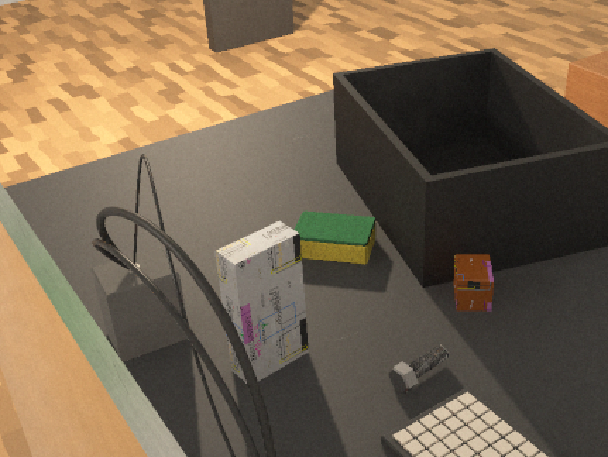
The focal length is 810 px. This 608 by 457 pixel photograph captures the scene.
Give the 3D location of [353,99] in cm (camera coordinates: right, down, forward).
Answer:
(7.8, -20.3, 128.2)

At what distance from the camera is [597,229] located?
1167 mm

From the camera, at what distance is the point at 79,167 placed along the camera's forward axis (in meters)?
1.50

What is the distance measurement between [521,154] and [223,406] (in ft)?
2.34

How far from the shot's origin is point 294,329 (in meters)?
0.99

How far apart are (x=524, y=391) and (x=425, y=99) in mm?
639

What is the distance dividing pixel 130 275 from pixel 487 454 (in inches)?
18.72

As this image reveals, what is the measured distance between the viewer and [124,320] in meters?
1.01

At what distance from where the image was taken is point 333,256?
46.93 inches

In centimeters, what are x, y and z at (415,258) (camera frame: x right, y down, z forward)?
(15.7, 4.3, 113.8)

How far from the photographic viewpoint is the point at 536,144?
4.334 feet

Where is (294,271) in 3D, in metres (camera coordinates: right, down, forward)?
(-0.012, 0.051, 0.954)

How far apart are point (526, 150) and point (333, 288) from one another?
452 mm

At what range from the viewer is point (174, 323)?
1044 mm

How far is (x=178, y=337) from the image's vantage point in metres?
1.06

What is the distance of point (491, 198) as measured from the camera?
1.08 m
